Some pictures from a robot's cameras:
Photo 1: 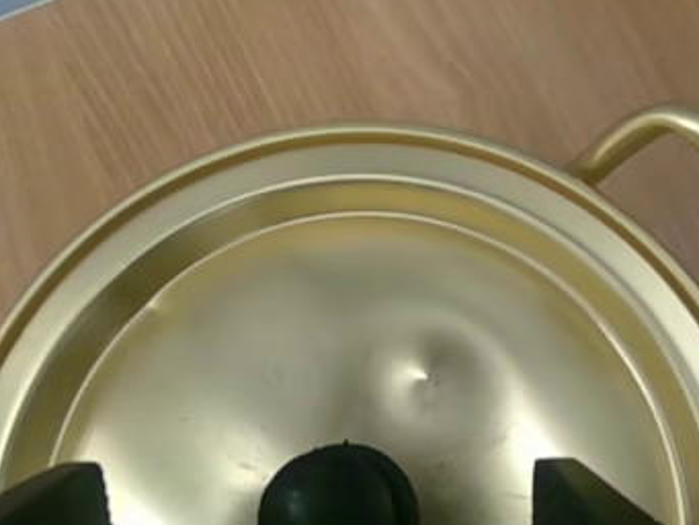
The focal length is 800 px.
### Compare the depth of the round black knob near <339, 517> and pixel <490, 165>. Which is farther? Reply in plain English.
Pixel <490, 165> is deeper.

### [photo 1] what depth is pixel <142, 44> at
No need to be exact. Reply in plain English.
Roughly 11 inches.

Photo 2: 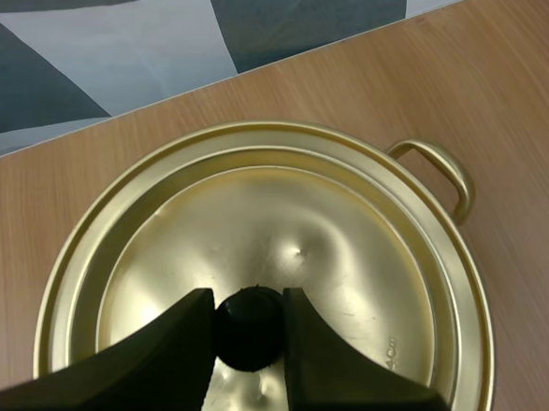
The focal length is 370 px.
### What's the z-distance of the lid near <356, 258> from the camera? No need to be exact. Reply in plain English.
6 inches, roughly.

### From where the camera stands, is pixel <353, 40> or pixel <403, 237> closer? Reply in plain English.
Going with pixel <403, 237>.

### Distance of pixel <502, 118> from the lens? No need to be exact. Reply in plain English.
Around 11 inches.

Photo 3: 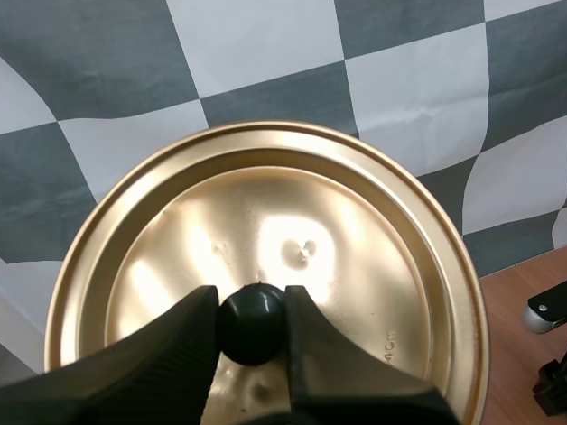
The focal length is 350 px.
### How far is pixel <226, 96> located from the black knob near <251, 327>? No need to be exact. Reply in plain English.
Best guess: 12 inches.

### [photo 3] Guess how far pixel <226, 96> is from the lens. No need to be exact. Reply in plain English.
Looks like 14 inches.

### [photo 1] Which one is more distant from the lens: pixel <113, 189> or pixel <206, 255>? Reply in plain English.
That would be pixel <113, 189>.

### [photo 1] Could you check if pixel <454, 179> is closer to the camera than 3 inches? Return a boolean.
False

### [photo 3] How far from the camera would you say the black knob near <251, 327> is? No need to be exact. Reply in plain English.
5 inches, roughly.

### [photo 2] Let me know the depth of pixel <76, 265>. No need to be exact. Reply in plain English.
That's 6 inches.

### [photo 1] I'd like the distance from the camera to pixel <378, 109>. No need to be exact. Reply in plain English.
It's about 10 inches away.

